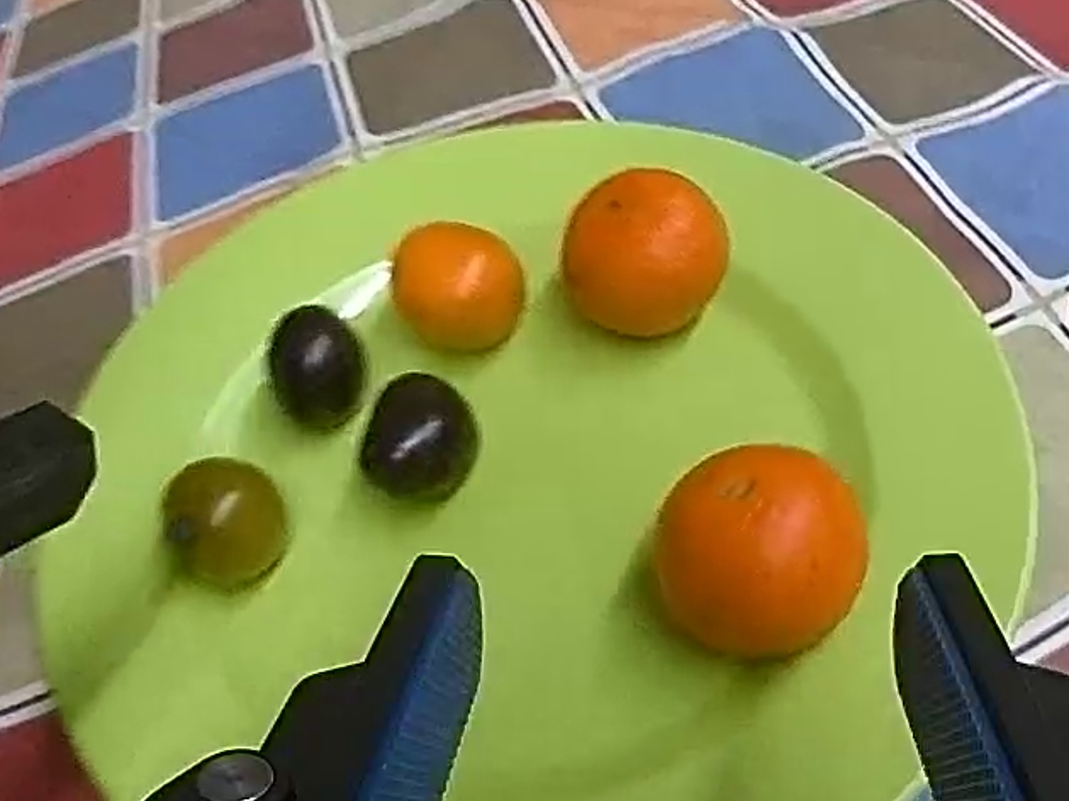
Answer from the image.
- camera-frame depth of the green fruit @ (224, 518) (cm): 19.6
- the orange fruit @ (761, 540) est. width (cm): 3.9
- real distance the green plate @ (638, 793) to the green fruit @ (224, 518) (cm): 9.9
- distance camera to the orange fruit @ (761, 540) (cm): 18.0
